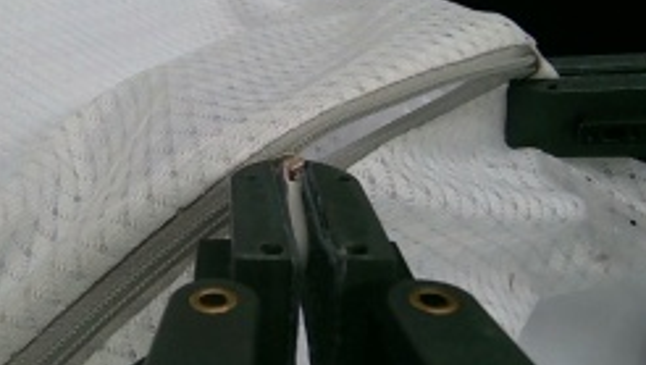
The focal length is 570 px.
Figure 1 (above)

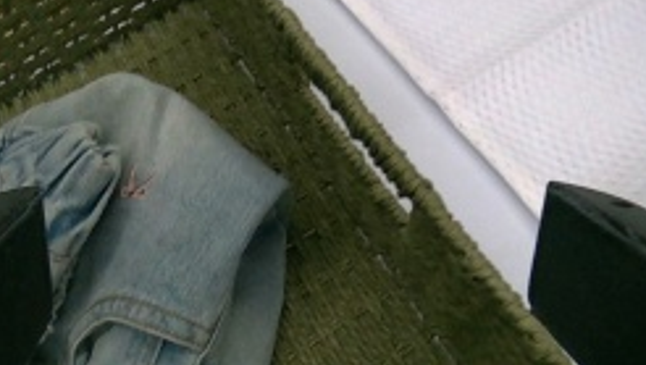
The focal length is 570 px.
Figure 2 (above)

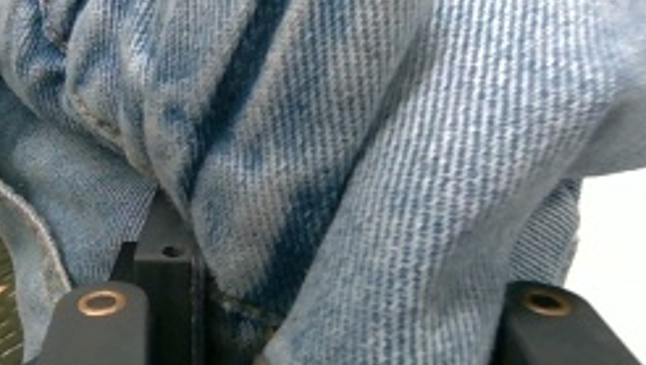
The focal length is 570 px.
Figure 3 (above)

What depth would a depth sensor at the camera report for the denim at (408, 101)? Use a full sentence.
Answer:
The distance from the camera to the denim at (408, 101) is 7 cm.
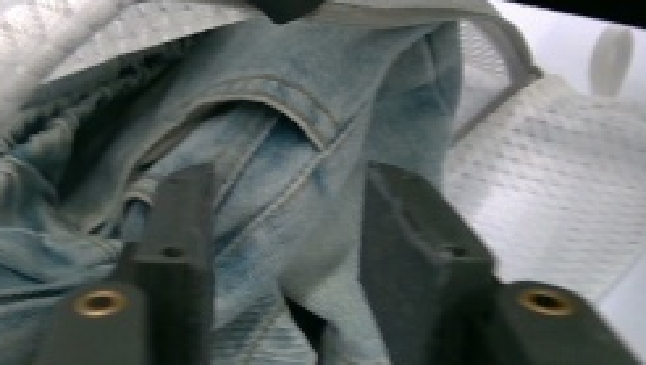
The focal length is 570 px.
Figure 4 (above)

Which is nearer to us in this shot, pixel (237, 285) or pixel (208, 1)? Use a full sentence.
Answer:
Checking pixel (237, 285) against pixel (208, 1), the one with less depth is pixel (208, 1).
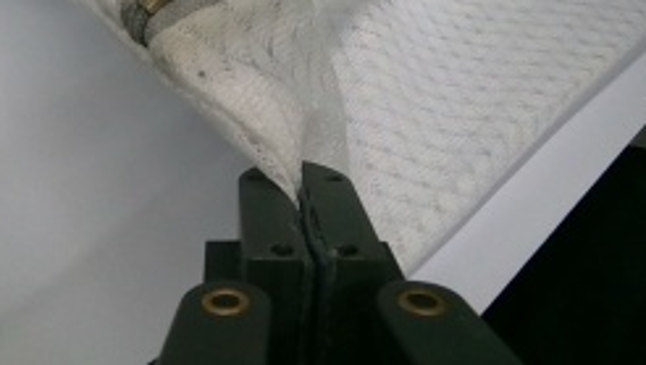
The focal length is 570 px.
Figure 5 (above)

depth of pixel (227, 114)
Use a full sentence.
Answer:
The range from the camera to pixel (227, 114) is 11 cm.
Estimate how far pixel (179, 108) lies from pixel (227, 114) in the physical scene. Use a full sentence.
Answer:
The straight-line distance between pixel (227, 114) and pixel (179, 108) is 3 cm.
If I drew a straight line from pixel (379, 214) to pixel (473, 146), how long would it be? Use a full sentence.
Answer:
Between pixel (379, 214) and pixel (473, 146), the distance is 4 cm.
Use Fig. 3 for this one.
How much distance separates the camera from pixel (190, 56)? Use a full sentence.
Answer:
Judging by eye, pixel (190, 56) is 7 cm from the camera.
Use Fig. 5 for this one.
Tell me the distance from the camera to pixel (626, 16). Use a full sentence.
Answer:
The estimated depth of pixel (626, 16) from the camera is 20 cm.
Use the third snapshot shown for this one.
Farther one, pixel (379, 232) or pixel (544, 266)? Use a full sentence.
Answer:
Of the two, pixel (379, 232) and pixel (544, 266), the farther is pixel (544, 266).
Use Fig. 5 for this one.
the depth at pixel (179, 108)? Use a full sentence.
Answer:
The image puts pixel (179, 108) at a depth of 14 cm.
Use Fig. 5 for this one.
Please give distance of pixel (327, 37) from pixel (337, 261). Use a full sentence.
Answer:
The distance from pixel (327, 37) to pixel (337, 261) is 10 cm.
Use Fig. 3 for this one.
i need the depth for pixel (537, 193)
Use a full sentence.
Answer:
The range from the camera to pixel (537, 193) is 7 cm.
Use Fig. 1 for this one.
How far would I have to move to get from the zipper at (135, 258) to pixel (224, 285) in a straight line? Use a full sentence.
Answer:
A straight line from the zipper at (135, 258) to pixel (224, 285) would be 3 cm long.
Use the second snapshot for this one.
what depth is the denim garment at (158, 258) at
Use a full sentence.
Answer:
The distance from the camera to the denim garment at (158, 258) is 22 cm.
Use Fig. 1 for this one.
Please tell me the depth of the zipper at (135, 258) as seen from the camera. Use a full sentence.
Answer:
The camera is separated from the zipper at (135, 258) by 10 cm.
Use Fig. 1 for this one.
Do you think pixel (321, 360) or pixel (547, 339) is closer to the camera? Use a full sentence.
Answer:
From the camera's viewpoint, the closer of pixel (321, 360) and pixel (547, 339) is pixel (321, 360).
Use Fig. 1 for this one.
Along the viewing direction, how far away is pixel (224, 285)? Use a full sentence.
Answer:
Seen from the camera, pixel (224, 285) lies at a depth of 7 cm.
